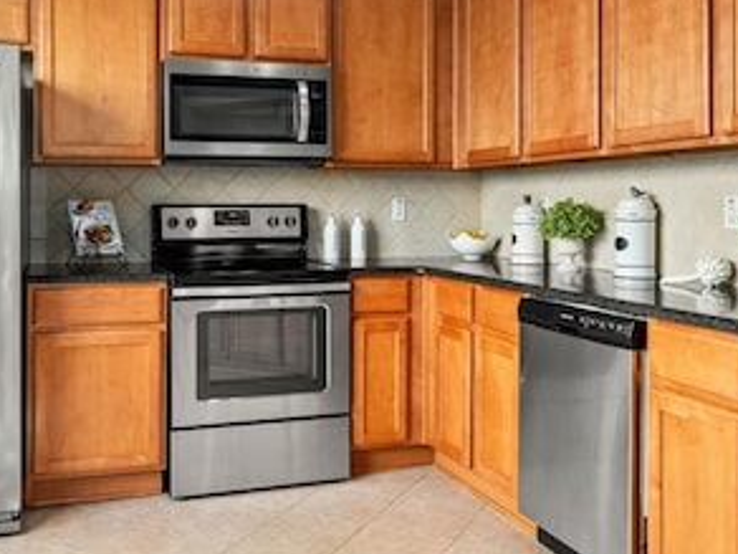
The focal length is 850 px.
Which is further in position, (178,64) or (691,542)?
(178,64)

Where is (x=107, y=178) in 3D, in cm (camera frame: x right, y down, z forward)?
(-118, -44, 374)

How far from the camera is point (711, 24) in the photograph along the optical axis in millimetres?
2488

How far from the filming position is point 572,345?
8.83ft

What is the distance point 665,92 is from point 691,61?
0.45 feet

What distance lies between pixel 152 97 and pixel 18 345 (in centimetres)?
118

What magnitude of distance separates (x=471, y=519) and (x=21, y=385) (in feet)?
5.63

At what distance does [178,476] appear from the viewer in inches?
133

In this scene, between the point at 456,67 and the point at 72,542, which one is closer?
the point at 72,542

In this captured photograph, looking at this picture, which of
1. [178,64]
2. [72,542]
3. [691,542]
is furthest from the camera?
[178,64]

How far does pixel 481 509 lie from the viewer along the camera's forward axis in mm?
3353

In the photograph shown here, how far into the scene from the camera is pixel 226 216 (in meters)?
3.93

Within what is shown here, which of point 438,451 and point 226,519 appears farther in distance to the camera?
point 438,451

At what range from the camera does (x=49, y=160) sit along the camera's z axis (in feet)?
11.2

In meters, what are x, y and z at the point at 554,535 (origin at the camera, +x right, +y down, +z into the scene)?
(0.58, 0.81, 2.84)

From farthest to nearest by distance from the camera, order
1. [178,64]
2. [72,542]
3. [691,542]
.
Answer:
1. [178,64]
2. [72,542]
3. [691,542]

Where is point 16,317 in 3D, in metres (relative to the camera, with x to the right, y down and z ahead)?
(-1.26, 0.14, 3.00)

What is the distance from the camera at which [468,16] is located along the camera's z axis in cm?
389

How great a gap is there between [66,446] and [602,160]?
2370 millimetres

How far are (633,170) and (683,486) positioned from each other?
4.57ft

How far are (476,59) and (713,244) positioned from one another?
4.57 ft

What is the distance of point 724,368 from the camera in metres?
2.19

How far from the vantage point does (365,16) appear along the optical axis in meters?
3.86
